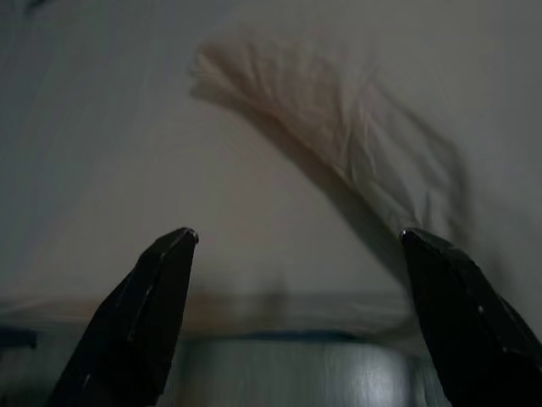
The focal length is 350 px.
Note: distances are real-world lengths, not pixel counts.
The straight-line distance between the spot at [485, 60] and the spot at [291, 253] is two hundred twenty-one millimetres.
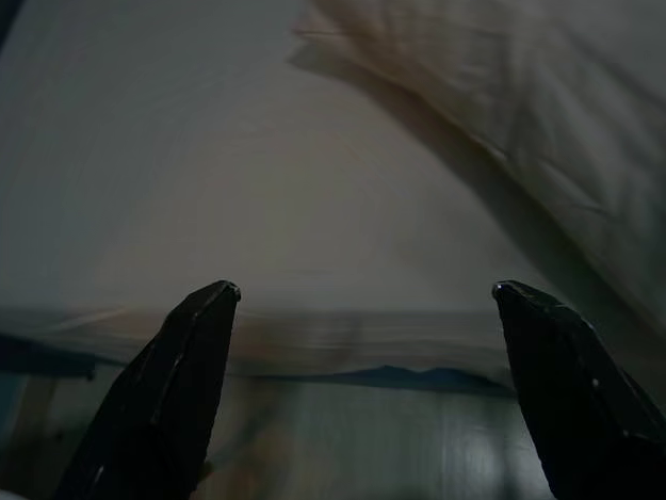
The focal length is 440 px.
The straight-line distance between the spot at [613, 20] and the spot at [651, 53] is twenty-six millimetres.
